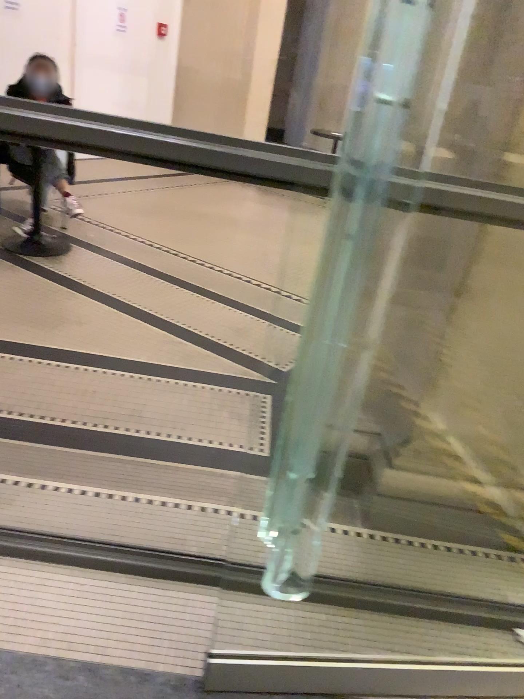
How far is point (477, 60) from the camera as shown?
1.60 metres

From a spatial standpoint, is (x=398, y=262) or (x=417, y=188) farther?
(x=398, y=262)

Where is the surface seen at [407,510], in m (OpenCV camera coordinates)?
(0.48, 0.56, 1.93)

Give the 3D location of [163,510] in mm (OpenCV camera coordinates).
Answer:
(-311, 540, 1852)

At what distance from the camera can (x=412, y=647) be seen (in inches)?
59.5

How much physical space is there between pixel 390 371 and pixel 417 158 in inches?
36.1

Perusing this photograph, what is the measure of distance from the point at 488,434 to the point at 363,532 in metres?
0.52

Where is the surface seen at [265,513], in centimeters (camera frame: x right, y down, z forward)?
(1, 41, 138)

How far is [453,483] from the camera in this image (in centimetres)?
191

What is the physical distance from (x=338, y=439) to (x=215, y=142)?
24.8 inches

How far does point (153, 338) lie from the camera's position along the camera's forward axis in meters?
1.36

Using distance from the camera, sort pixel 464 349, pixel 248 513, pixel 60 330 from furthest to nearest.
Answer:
pixel 248 513 > pixel 464 349 > pixel 60 330

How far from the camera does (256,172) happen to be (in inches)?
45.2

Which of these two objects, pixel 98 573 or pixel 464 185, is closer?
pixel 464 185

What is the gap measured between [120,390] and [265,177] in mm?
613

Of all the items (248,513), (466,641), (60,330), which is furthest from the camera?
(248,513)

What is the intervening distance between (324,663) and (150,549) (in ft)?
1.89

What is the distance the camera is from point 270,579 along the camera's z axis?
131 cm

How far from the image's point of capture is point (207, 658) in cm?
130

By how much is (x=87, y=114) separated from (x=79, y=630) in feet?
3.91

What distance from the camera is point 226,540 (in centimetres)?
176

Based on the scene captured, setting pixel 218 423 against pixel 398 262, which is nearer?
pixel 218 423

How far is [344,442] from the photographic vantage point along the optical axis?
1.07 metres
